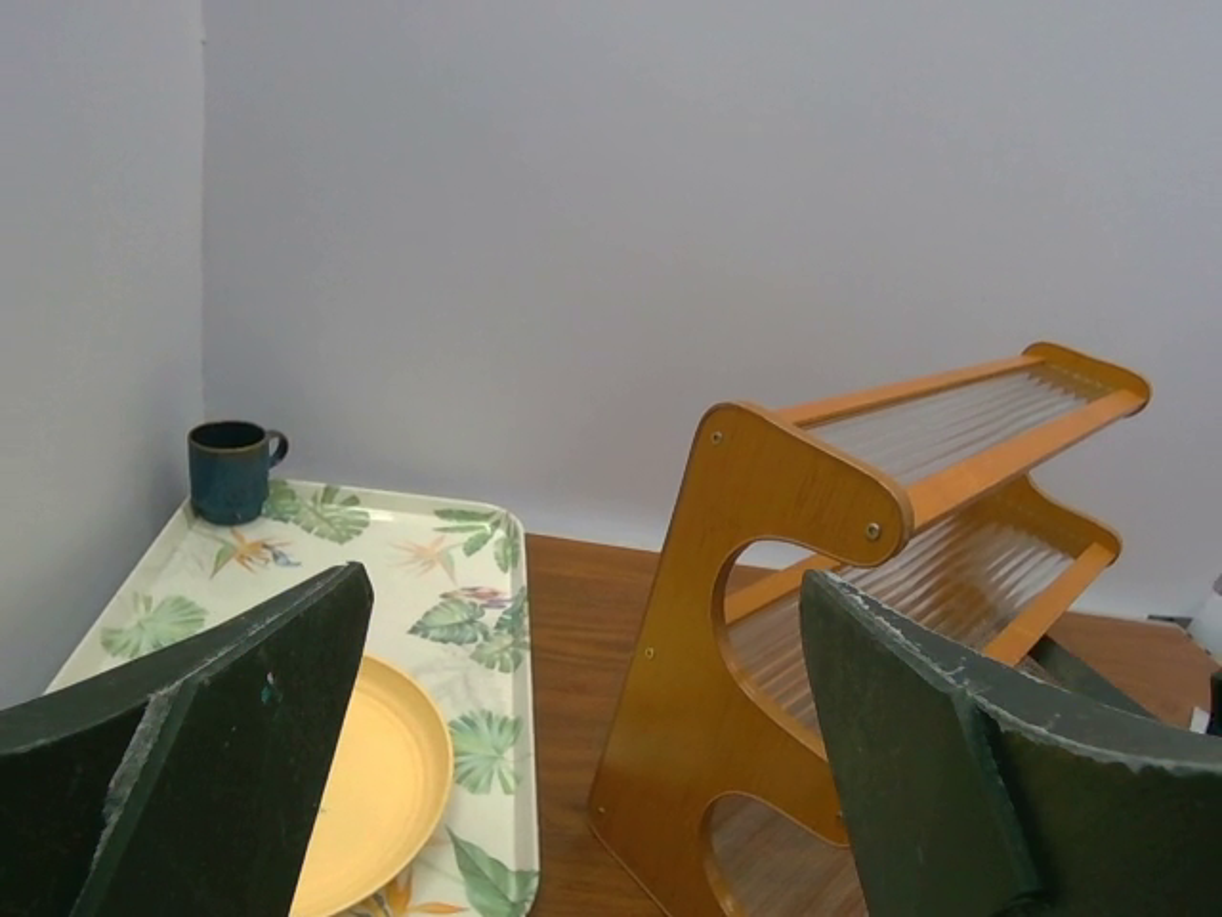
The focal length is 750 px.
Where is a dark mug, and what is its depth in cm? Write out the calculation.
Position in the image: (231, 453)
Edge pixels: (238, 421), (238, 524)
Size in pixels = 524 - 421 = 103 px
Real size ≈ 9.3 cm
Distance = focal length × real size / size in pixels = 750 × 9.3 / 103 = 67.7 cm
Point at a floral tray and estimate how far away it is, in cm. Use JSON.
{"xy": [443, 562], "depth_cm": 68.7}
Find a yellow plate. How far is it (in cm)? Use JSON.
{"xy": [388, 784], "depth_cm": 46.3}
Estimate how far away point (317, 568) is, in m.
0.64
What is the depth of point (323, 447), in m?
0.76
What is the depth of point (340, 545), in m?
0.68
